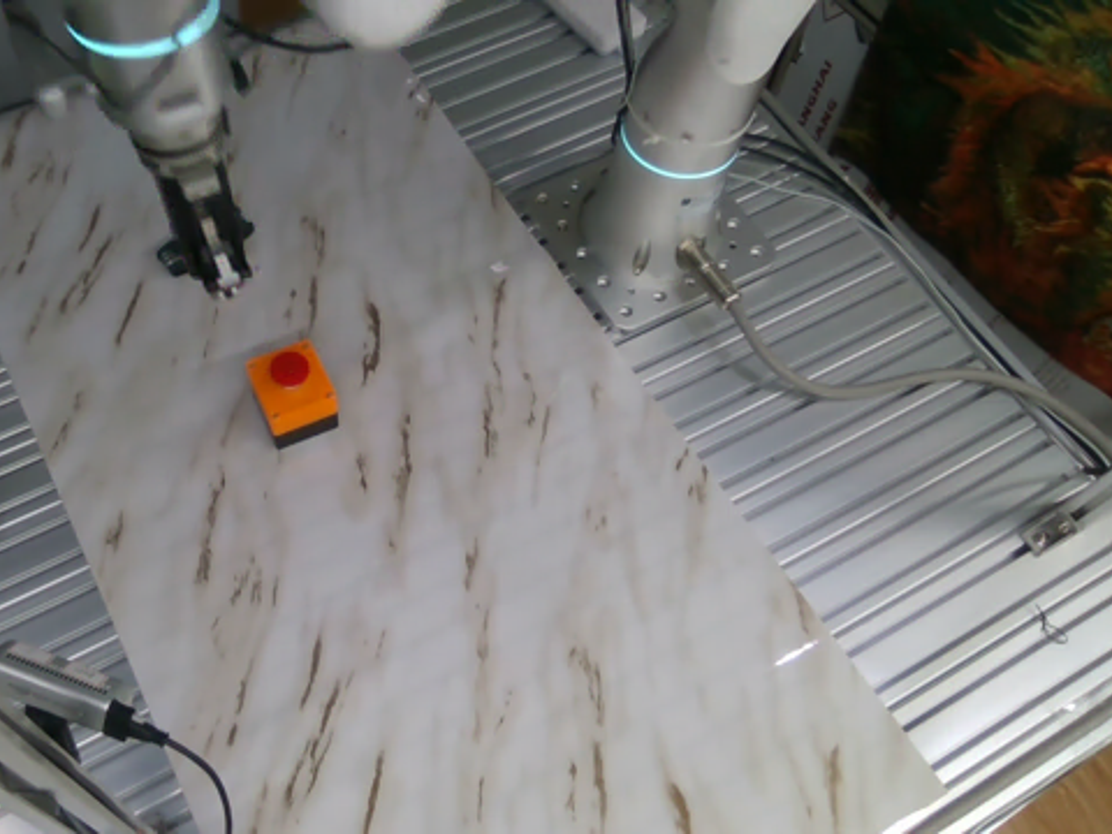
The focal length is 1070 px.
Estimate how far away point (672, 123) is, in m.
1.036
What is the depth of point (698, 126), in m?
1.029
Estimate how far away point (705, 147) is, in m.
1.054
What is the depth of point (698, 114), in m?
1.017
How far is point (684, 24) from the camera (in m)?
0.951
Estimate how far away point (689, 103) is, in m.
1.008
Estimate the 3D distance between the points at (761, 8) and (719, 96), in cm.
10.9
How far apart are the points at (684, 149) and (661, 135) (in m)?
0.027
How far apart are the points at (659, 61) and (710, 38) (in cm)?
8.0
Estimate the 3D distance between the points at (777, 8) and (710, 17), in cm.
5.7
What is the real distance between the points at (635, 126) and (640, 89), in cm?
4.1
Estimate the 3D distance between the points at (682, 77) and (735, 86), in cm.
5.0
